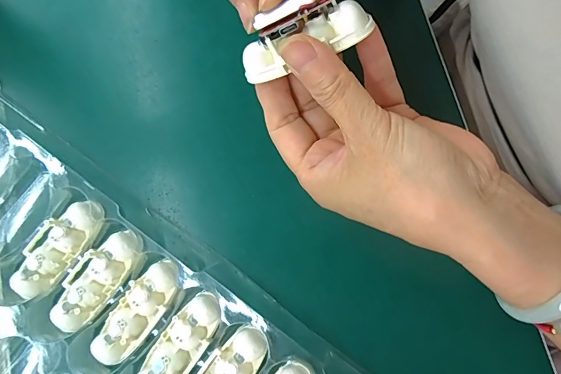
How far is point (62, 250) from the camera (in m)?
0.232
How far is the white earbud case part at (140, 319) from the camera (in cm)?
22.9
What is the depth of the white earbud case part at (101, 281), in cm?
23.4
